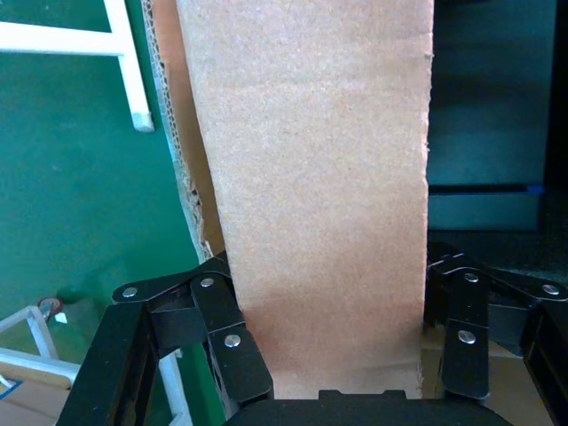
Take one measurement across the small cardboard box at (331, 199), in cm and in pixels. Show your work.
Real span ≈ 5.6 cm
Opposite edges: (216, 199), (427, 199)
Apparent span = 427 - 216 = 211 px
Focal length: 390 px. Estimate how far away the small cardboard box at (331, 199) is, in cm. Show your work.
Depth = focal length · real span / apparent span = 390 · 5.6 / 211 = 10.4 cm
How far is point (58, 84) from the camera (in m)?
1.272
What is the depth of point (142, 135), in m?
1.242
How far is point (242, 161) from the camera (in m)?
0.100
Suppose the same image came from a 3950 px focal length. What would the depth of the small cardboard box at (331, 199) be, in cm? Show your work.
Depth = focal length · real span / apparent span = 3950 · 5.6 / 211 = 104.8 cm
